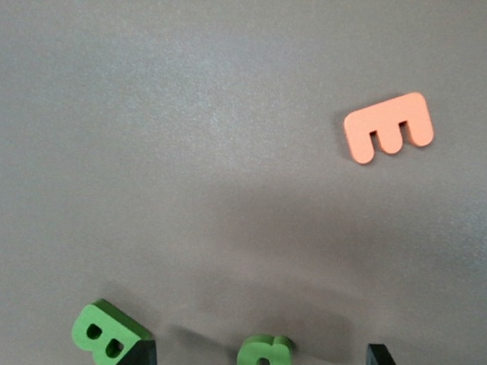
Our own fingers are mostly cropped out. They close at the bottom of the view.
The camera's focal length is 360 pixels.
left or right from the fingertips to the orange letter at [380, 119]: Right
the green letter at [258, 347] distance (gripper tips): 1.2 cm
